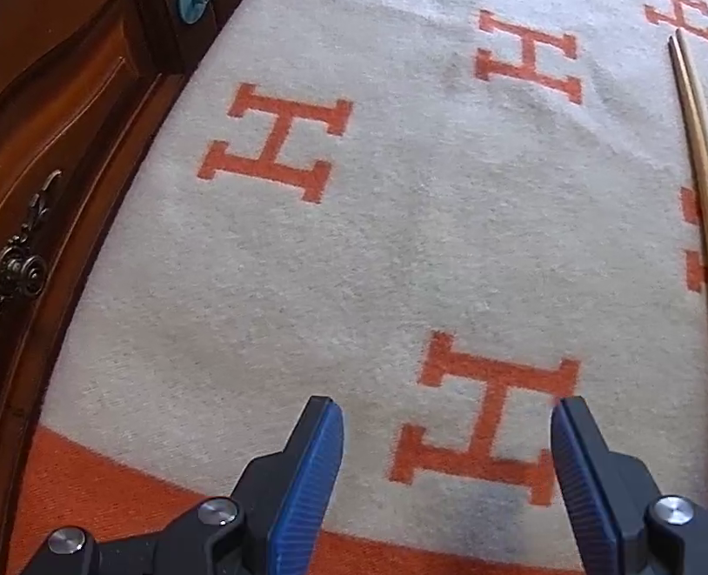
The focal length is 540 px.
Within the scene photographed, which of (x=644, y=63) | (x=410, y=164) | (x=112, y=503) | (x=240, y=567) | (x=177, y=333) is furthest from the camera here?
(x=644, y=63)

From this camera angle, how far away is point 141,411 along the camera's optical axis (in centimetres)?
14.7

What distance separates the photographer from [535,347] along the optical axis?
0.152m

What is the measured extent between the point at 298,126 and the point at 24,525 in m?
0.165

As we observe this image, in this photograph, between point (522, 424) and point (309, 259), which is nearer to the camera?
point (522, 424)

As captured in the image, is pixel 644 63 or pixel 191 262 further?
pixel 644 63

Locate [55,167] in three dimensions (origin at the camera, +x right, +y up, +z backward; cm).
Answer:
(-16.2, 6.0, -24.9)

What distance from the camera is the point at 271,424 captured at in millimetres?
145

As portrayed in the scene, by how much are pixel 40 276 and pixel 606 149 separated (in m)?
0.261

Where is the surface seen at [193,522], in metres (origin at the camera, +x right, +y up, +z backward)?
(-0.028, -0.038, -0.080)

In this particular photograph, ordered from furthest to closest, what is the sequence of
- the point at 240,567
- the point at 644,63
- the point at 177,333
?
the point at 644,63 → the point at 177,333 → the point at 240,567

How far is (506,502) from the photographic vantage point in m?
0.135

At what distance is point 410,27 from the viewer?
0.206 metres

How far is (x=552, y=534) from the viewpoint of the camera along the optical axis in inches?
5.12

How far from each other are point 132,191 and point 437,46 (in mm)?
132

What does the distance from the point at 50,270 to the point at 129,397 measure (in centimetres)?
15.1

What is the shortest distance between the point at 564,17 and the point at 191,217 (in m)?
0.185

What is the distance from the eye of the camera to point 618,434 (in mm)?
140

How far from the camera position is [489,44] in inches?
7.95

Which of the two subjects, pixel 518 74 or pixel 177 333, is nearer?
pixel 177 333

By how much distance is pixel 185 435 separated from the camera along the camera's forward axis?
144 millimetres

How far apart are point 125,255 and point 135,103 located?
0.185 metres

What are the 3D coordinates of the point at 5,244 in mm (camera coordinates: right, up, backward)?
(-174, 19, -223)
